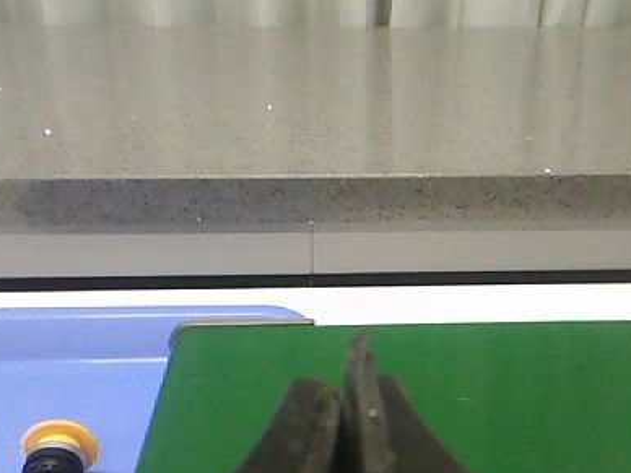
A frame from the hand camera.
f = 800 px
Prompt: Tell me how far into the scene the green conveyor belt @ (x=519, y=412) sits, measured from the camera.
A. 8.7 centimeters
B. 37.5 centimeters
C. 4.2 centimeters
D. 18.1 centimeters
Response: B

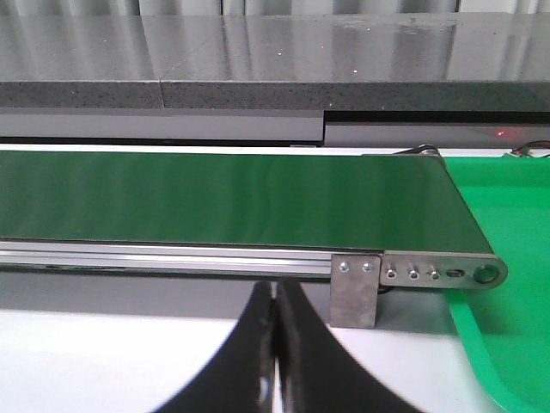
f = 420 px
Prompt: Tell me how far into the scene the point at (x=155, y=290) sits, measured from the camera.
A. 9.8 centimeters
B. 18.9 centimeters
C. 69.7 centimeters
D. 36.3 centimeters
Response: D

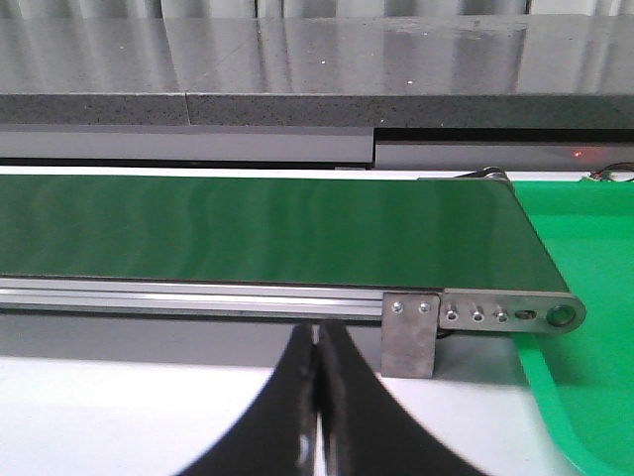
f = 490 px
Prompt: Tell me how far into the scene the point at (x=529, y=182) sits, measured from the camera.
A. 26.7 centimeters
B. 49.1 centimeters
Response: B

